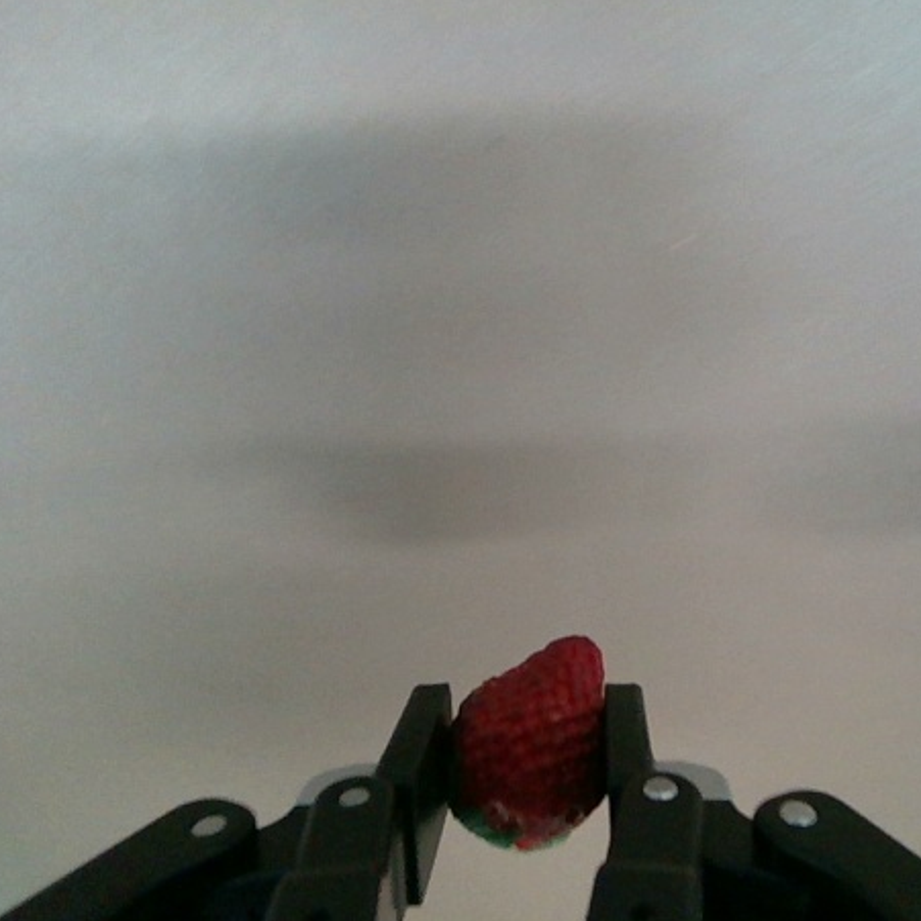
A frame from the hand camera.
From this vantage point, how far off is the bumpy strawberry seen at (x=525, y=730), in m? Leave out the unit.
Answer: 0.134
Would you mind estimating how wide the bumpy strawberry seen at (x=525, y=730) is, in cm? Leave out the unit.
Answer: 2.6
